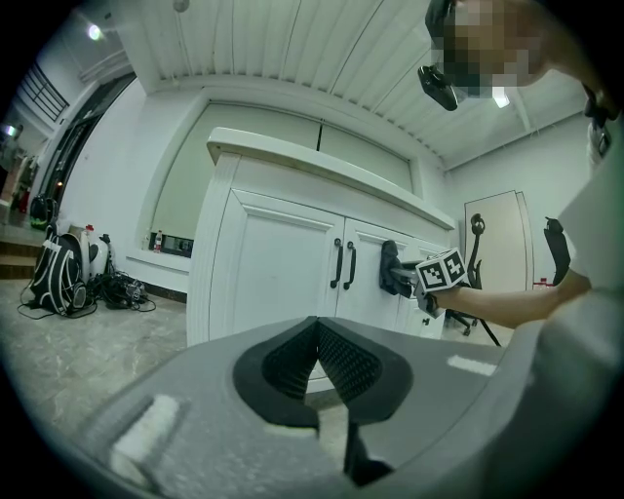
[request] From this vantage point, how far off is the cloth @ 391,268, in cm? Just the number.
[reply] 38.5
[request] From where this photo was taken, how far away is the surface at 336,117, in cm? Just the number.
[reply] 168.5
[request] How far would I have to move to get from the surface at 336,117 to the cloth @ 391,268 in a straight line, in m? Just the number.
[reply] 2.288
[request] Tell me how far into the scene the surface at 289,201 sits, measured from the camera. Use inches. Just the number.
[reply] 12.8
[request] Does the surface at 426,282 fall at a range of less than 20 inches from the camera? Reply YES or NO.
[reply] YES
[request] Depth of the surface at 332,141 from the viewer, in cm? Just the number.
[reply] 175.4
